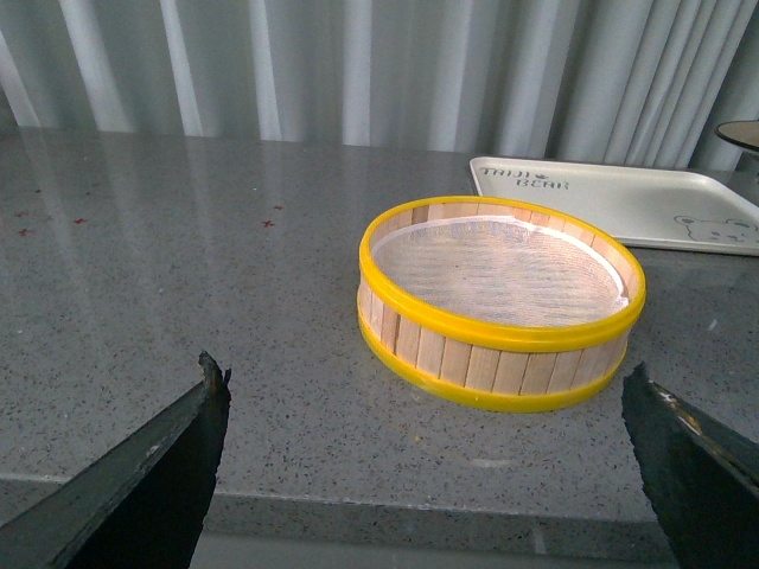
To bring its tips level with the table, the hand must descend 16.1 cm.
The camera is 23.3 cm above the table.
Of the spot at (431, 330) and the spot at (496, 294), the spot at (431, 330) is higher.
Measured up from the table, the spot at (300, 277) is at 0.0 cm.
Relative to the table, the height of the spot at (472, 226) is 4.0 cm.
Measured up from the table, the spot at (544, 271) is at 3.0 cm.
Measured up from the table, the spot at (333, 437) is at 0.0 cm.
